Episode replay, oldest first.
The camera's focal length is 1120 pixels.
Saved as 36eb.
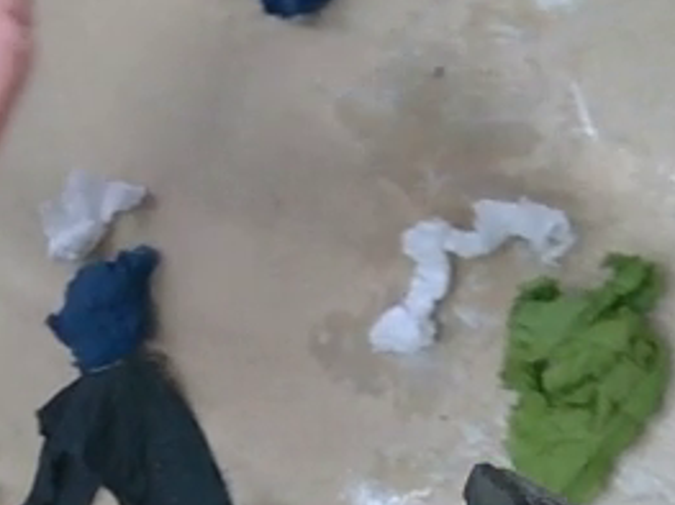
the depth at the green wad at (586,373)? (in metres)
0.316
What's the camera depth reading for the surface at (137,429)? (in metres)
0.432
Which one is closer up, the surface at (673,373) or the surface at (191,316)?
surface at (673,373)
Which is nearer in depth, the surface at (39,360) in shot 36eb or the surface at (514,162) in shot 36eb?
surface at (514,162) in shot 36eb
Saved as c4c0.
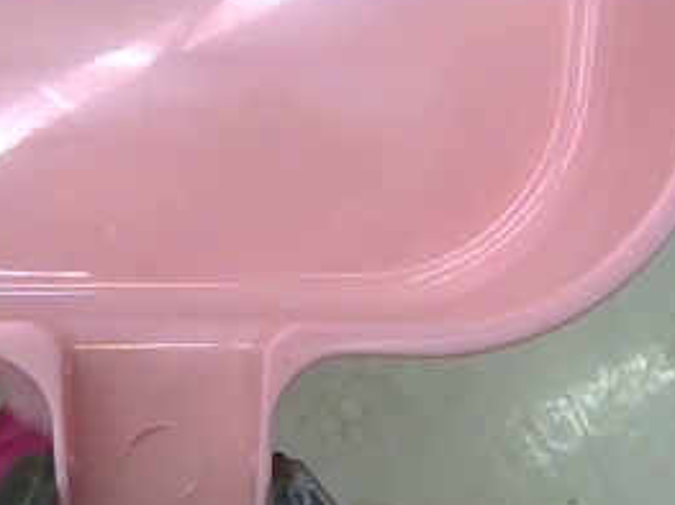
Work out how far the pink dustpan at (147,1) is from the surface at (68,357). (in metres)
0.055
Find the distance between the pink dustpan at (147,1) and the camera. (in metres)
0.154
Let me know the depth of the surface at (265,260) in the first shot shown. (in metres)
0.415
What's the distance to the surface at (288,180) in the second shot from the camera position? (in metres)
0.156
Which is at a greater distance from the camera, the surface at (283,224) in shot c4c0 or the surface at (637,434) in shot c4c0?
surface at (637,434) in shot c4c0
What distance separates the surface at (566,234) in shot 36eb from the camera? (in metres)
0.330
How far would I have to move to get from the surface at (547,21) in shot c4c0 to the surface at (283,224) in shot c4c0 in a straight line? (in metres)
0.045
